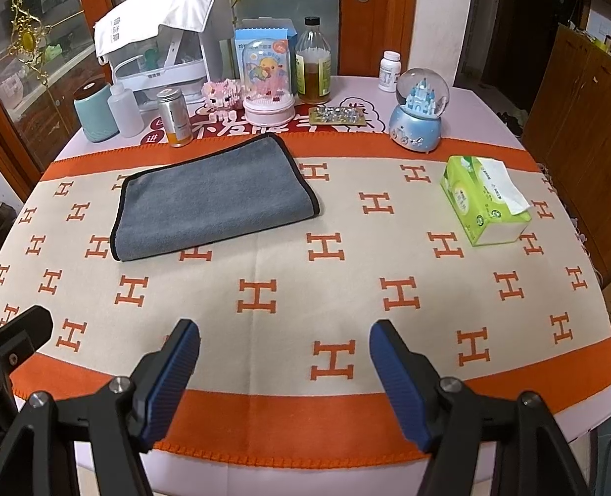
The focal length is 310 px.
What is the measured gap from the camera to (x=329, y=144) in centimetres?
52.4

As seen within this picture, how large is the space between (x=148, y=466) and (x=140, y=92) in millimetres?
747

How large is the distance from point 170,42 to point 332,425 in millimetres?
739

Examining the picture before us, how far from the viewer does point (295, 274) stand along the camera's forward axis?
372 mm

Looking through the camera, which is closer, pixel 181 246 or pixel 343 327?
pixel 343 327

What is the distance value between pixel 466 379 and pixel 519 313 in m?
0.131

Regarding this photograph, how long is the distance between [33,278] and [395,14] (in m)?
0.965

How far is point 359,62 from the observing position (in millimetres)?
706

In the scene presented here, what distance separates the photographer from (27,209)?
1.467 ft

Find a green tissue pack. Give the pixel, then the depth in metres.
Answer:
(484, 201), 0.367 metres

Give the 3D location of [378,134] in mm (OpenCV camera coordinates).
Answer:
(145, -220, 548)

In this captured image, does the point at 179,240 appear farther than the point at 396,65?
No

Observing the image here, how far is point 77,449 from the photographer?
0.222 m

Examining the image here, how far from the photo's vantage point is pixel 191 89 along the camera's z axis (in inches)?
24.08

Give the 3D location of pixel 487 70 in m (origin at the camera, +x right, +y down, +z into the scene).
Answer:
(2.061, -1.935, 2.480)

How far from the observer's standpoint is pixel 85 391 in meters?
0.267

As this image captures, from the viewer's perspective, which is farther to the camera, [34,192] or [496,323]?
[34,192]

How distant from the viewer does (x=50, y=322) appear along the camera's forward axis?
0.355 ft
